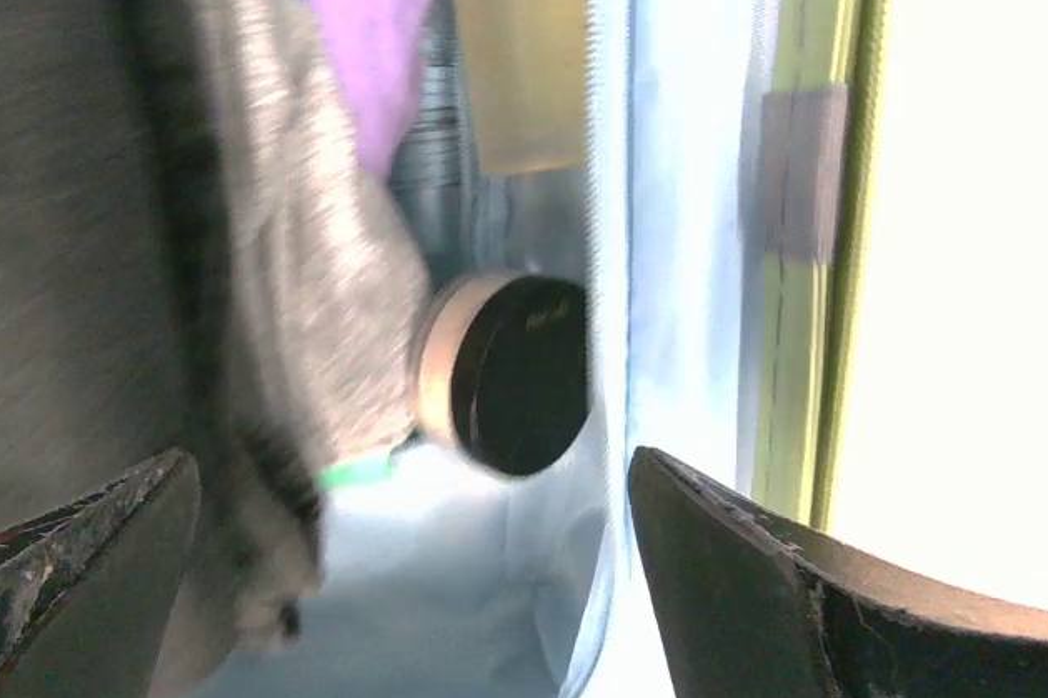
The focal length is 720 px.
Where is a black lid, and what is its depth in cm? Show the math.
Location: (524, 373)
Opposite edges: (519, 277), (519, 475)
Size in the image = 475 - 277 = 198 px
Actual size: about 6.2 cm
Depth = focal length * actual size / size in the image = 720 * 6.2 / 198 = 22.5 cm
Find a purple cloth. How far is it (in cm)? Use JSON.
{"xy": [369, 40], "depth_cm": 18.4}
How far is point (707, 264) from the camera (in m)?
0.146
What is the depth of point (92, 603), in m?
0.100
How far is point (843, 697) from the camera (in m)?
0.073
